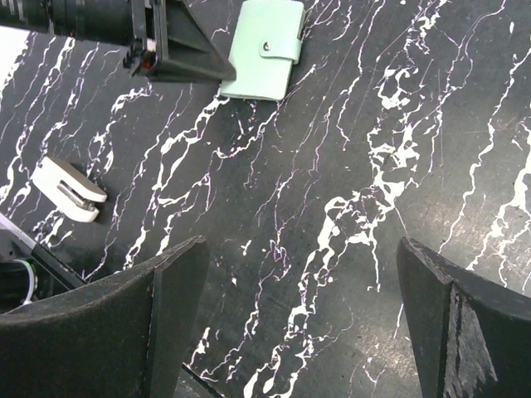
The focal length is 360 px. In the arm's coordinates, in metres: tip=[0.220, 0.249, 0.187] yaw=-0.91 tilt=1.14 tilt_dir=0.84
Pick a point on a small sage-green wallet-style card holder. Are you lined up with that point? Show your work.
Small sage-green wallet-style card holder: pixel (265, 47)
Going straight down, the gripper lands at: (381, 266)
Error right in the image ~ -0.103 m
Error up in the image ~ 0.223 m
Image right, in the arm's axes = (cos(yaw), sin(yaw)) = (cos(-0.91), sin(-0.91)) = (0.614, -0.790)
Image up, in the arm's axes = (-sin(yaw), cos(yaw)) = (0.790, 0.614)
Move = error right * image right + error up * image up = -0.103 * (0.614, -0.790) + 0.223 * (0.790, 0.614) = (0.113, 0.218) m
New position = tip + move = (0.220, 0.249) + (0.113, 0.218) = (0.333, 0.467) m
Length of the move = sqrt(0.113**2 + 0.218**2) = 0.246 m
Lined up (within 0.02 m)? 0.246 >= 0.02, so no
